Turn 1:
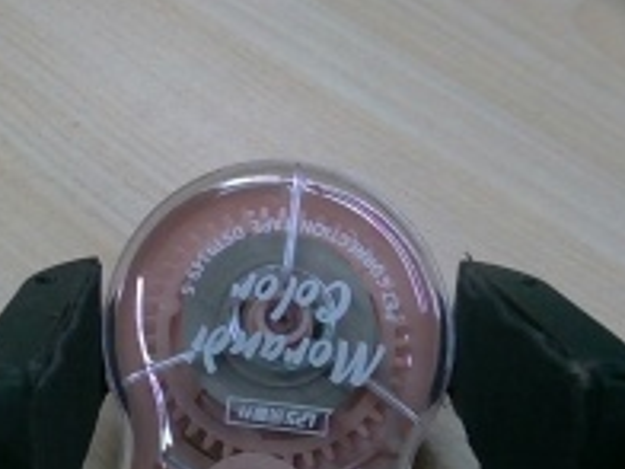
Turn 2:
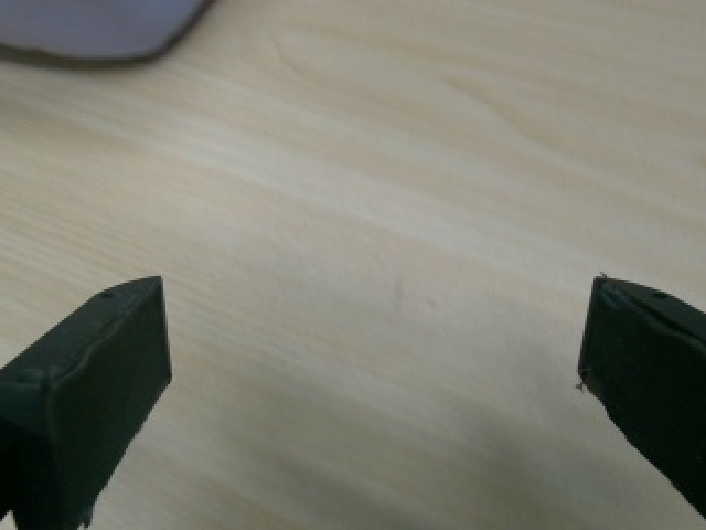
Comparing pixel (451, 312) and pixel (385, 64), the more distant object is pixel (385, 64).
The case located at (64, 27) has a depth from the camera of 15.5 cm.
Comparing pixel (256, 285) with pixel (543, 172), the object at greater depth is pixel (543, 172).
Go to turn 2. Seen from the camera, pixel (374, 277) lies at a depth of 13.7 cm.
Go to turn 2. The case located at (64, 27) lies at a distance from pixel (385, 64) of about 11.1 cm.
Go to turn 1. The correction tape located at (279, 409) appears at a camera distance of 7.9 cm.
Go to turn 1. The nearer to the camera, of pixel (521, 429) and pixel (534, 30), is pixel (521, 429).
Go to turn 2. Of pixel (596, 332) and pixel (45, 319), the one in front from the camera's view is pixel (596, 332).
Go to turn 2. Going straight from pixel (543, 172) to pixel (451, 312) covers 5.9 cm.
